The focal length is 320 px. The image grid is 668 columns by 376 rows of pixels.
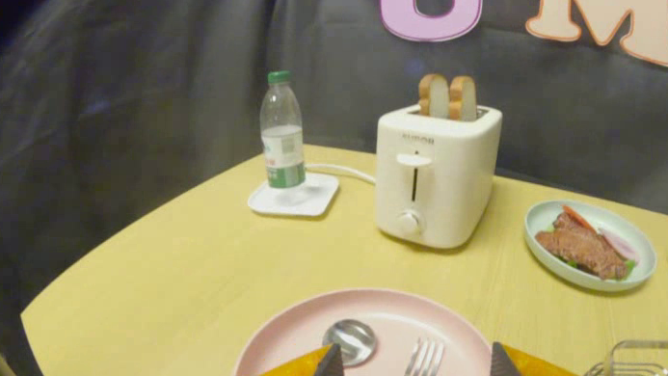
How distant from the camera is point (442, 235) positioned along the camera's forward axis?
35.7cm

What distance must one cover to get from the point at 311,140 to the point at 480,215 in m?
0.63

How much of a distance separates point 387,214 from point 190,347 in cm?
29.8

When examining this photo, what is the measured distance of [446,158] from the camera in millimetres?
317

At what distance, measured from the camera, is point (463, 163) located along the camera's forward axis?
12.44 inches

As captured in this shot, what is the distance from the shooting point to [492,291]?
0.960 ft

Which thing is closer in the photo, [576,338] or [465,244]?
[576,338]

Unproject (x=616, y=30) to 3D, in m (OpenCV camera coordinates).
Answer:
(0.520, -0.417, 0.371)

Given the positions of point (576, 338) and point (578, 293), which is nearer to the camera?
point (576, 338)

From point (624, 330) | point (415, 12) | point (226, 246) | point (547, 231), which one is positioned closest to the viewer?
point (624, 330)

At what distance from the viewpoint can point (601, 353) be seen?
178 millimetres

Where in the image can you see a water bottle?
(281, 131)

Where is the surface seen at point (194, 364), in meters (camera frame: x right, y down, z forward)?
(-0.155, 0.184, 0.243)

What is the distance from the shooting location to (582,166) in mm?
533

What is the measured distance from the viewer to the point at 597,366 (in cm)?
16.4

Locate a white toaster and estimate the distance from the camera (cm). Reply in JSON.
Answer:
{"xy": [436, 176], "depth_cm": 33.1}

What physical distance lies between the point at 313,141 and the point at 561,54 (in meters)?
0.70

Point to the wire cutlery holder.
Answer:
[652, 369]

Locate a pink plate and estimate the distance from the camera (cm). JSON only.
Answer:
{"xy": [371, 315], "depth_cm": 27.6}

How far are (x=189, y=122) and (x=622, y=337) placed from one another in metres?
1.07

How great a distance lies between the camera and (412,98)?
71.6 cm
